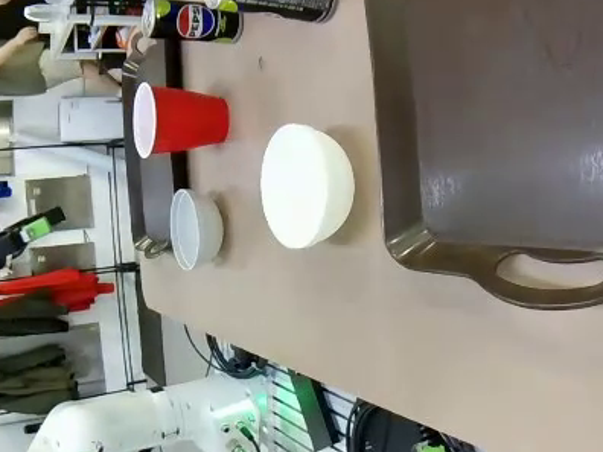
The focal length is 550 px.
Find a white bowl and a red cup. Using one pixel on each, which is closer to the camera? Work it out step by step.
White bowl: pixel (306, 172), depth ≈ 46.3 cm
Red cup: pixel (174, 119), depth ≈ 64.2 cm
Compare the depths: 46.3 < 64.2
Closer: white bowl
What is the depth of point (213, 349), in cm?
110.0
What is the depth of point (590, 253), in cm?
28.1
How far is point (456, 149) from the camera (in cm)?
36.5
